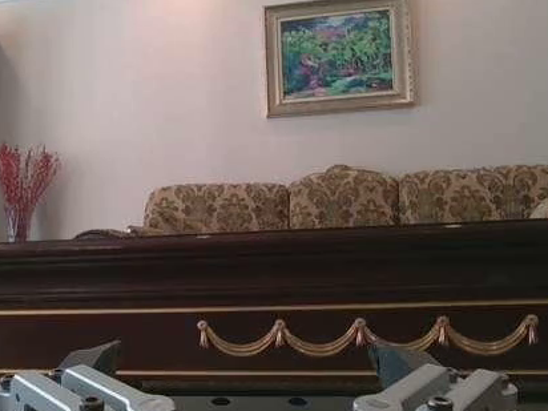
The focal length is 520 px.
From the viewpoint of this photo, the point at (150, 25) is 3109 mm away.
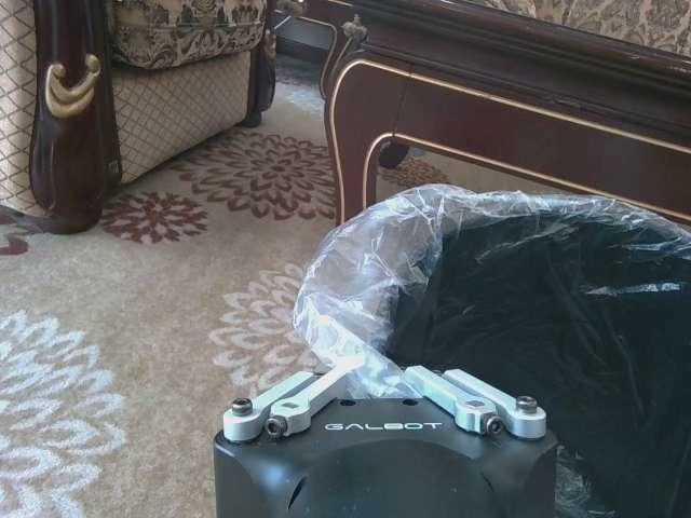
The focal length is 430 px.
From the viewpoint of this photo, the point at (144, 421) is 533 mm away.
